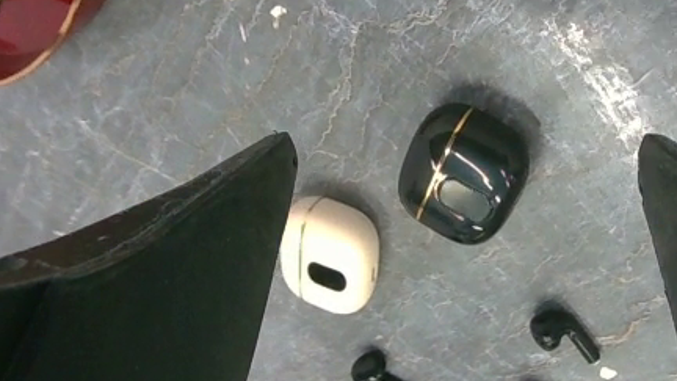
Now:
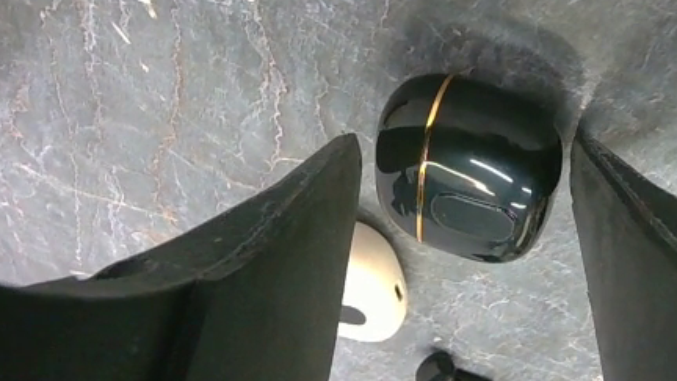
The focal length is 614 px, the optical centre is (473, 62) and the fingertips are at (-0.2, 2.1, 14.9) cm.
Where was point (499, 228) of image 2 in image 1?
[480, 211]
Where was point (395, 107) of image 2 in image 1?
[431, 119]
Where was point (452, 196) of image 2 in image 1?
[457, 181]
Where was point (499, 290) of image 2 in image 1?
[446, 291]
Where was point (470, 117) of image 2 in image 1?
[481, 133]
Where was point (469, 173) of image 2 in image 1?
[474, 165]
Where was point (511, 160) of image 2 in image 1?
[500, 167]
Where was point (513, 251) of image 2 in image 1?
[481, 236]
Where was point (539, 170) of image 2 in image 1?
[512, 182]
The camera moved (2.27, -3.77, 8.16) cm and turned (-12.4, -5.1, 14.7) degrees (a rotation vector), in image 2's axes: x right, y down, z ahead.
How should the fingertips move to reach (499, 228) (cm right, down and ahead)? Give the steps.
Match in image 1: (480, 211)
Lens distortion: small
Corrected for the turn = (480, 211) rotated by (12.4, 5.1, -14.7) degrees = (554, 64)
Disparity in y = 64 - 228 = -164 px
Pixels from centre = 64 - 62 = 2 px
Depth = (focal length × move down - pixels from centre × move ahead) / disparity = (614 × (-3.77) - 2 × 8.16) / (-164) = (-2314.78 - 16.32) / (-164) = -2331.1 / (-164) = 14.2 cm
Right of the camera = (x - centre x) × depth / focal length = (499 - 473) × 14.2 / 614 = 0.6 cm
Down from the camera = (y - centre y) × depth / focal length = (228 - 62) × 14.2 / 614 = 3.8 cm
From the fingertips = (right, down, depth) - fingertips = (0.6, 3.8, 14.2) - (-0.2, 2.1, 14.9) = (0.8, 1.7, -0.7) cm
Would closing now pinch that exact spot? yes
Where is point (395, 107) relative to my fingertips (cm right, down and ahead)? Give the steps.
Match in image 1: (431, 119)
Lens distortion: small
Corrected for the turn = (431, 119) rotated by (12.4, 5.1, -14.7) degrees = (484, -11)
Disparity in y = -11 - 107 = -118 px
Pixels from centre = -11 - 62 = -73 px
Depth = (focal length × move down - pixels from centre × move ahead) / disparity = (614 × (-3.77) - (-73) × 8.16) / (-118) = (-2314.78 - (-595.68)) / (-118) = -1719.1 / (-118) = 14.6 cm
Right of the camera = (x - centre x) × depth / focal length = (395 - 473) × 14.6 / 614 = -1.9 cm
Down from the camera = (y - centre y) × depth / focal length = (107 - 62) × 14.6 / 614 = 1.1 cm
From the fingertips = (right, down, depth) - fingertips = (-1.9, 1.1, 14.6) - (-0.2, 2.1, 14.9) = (-1.7, -1.0, -0.3) cm
Would closing now pinch that exact spot? maybe
